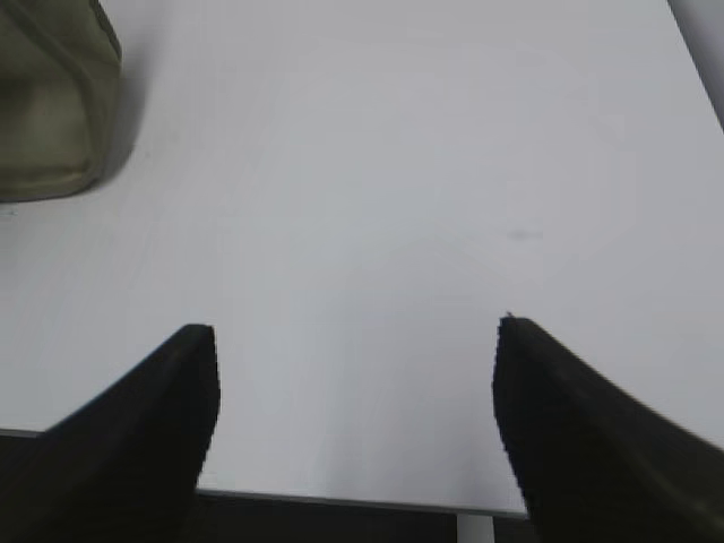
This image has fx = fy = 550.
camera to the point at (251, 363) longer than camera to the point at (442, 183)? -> No
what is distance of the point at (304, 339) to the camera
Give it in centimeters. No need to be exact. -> 36 centimetres
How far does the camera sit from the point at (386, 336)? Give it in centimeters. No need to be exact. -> 36 centimetres
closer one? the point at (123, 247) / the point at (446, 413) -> The point at (446, 413)
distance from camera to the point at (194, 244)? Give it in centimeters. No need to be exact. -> 40 centimetres
